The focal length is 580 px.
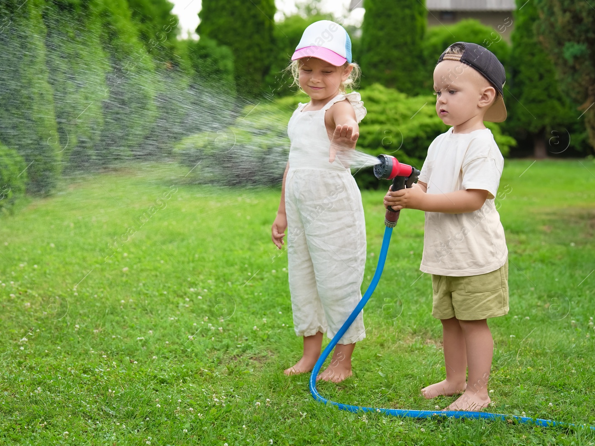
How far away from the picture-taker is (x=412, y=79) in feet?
50.2

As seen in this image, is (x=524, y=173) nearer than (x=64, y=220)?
No

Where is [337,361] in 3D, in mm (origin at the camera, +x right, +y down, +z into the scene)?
(212, 736, 3085)

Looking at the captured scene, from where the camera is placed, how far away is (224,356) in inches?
135

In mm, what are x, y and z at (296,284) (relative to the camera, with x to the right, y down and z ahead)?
(-7, 328, 3123)

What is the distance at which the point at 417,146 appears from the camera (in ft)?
36.9

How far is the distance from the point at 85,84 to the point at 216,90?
5.09 ft

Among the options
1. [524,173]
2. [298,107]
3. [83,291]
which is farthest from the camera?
[524,173]

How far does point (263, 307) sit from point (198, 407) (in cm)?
152

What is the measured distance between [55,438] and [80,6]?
191 inches

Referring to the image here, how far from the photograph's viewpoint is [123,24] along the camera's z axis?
6.43 metres

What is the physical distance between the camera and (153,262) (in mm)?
5311

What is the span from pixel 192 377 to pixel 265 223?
13.4 ft

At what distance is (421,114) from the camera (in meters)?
11.2

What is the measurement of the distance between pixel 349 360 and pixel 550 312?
71.0 inches

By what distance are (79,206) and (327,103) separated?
247 inches

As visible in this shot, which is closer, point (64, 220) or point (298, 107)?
point (298, 107)

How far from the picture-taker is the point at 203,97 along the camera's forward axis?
197 inches

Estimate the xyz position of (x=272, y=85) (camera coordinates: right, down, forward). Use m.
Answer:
(-0.64, -3.54, 14.91)

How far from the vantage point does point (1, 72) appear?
21.3ft

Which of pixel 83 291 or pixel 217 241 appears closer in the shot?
pixel 83 291

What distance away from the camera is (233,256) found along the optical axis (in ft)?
18.0

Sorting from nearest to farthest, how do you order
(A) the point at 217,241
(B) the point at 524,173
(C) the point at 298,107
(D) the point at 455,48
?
1. (D) the point at 455,48
2. (C) the point at 298,107
3. (A) the point at 217,241
4. (B) the point at 524,173
